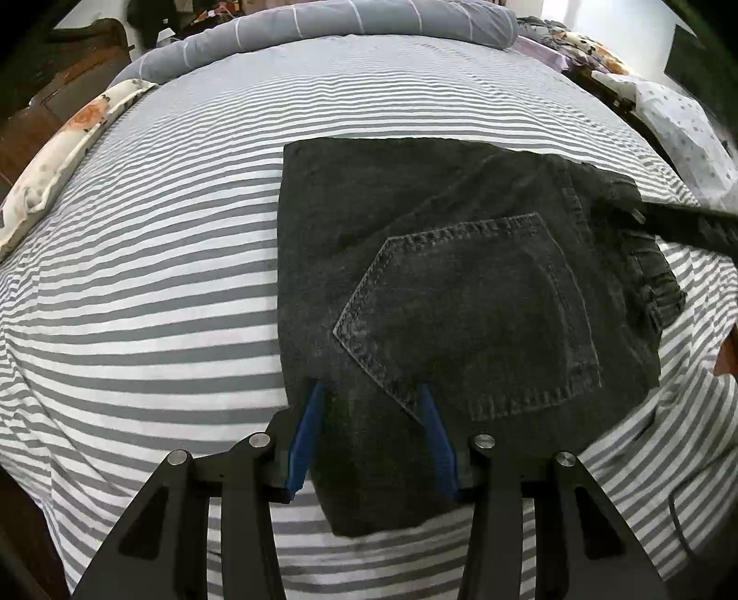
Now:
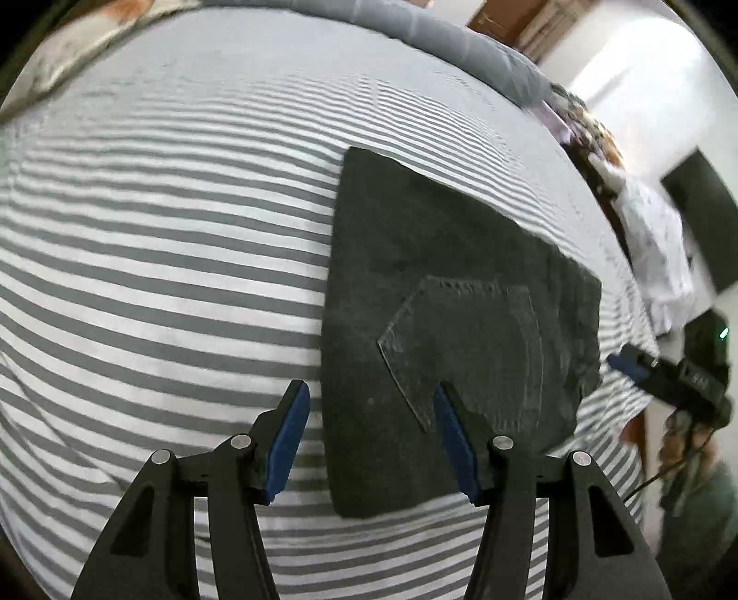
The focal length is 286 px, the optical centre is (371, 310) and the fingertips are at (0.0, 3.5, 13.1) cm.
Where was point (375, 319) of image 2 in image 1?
[327, 306]
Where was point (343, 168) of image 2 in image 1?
[288, 169]
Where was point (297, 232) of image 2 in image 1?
[252, 246]
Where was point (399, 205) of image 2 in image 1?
[347, 180]
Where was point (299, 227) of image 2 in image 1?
[254, 240]
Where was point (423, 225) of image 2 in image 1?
[379, 190]
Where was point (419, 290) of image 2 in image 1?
[378, 257]
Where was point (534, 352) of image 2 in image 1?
[566, 290]
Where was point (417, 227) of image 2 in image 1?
[372, 194]
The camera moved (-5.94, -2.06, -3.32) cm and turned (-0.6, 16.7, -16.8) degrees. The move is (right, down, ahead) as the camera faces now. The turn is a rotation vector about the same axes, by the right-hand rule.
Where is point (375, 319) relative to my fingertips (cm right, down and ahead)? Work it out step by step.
Same point in image 1: (327, 306)
Lens distortion: small
Without the rotation = (327, 306) rotated by (0.6, -16.7, 16.8) degrees = (240, 276)
Shift in x = 240 − 375 = -135 px
Pixels from centre = 240 − 371 = -131 px
Depth = (focal length × move right − pixels from centre × move ahead) ÷ shift = (286 × (-5.94) − (-131) × (-3.32)) ÷ (-135) = (-1698.84 − 434.92) ÷ (-135) = -2133.76 ÷ (-135) = 15.8 cm
Right of the camera = (x − centre x) × depth ÷ focal length = (375 − 371) × 15.8 ÷ 286 = 0.2 cm
Down from the camera = (y − centre y) × depth ÷ focal length = (319 − 310) × 15.8 ÷ 286 = 0.5 cm
Offset = (right, down, depth) − fingertips = (0.2, 0.5, 15.8) − (0.0, 3.5, 13.1) = (0.2, -3.0, 2.7) cm
Between the fingers? no
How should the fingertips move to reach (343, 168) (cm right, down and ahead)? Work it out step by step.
Same point in image 1: (288, 169)
Lens distortion: significant, but it mostly cancels in the depth
Without the rotation = (288, 169) rotated by (0.6, -16.7, 16.8) degrees = (241, 115)
Shift in x = 241 − 343 = -102 px
Pixels from centre = 241 − 371 = -130 px
Depth = (focal length × move right − pixels from centre × move ahead) ÷ shift = (286 × (-5.94) − (-130) × (-3.32)) ÷ (-102) = (-1698.84 − 431.6) ÷ (-102) = -2130.44 ÷ (-102) = 20.9 cm
Right of the camera ≈ -2.2 cm
Down from the camera ≈ -11.5 cm
Offset = (right, down, depth) − fingertips = (-2.2, -11.5, 20.9) − (0.0, 3.5, 13.1) = (-2.2, -15.0, 7.8) cm
Between the fingers? no
